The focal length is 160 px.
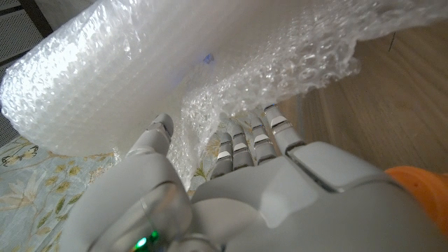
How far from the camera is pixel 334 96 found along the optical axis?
0.263 m

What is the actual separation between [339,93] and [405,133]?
5.12 inches

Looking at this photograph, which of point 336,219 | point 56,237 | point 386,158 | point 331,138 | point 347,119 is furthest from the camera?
point 56,237

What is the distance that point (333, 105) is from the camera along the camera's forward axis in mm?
259

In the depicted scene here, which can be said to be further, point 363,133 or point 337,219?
point 363,133

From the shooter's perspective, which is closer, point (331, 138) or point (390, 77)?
point (390, 77)

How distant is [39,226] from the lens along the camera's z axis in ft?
1.264

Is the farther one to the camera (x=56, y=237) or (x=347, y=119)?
(x=56, y=237)

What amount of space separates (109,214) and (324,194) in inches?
2.77

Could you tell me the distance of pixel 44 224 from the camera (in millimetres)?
388

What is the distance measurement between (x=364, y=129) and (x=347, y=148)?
0.029m

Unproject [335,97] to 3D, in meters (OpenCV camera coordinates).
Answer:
(0.192, -0.051, 0.261)

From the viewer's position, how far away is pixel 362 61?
0.221 meters

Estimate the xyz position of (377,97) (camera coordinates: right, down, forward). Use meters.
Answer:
(0.182, -0.035, 0.180)

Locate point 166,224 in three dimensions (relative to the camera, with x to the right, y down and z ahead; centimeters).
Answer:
(-1.7, 2.8, 5.0)

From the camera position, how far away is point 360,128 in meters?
0.192

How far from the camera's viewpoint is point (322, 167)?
0.062 m

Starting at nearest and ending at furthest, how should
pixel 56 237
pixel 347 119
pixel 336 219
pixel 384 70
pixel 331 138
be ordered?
pixel 336 219 → pixel 384 70 → pixel 347 119 → pixel 331 138 → pixel 56 237

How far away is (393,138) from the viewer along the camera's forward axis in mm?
150

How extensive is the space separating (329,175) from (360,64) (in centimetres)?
25.1

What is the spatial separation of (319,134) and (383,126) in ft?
0.374

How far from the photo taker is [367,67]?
0.209 m

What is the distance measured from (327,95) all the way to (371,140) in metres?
0.136
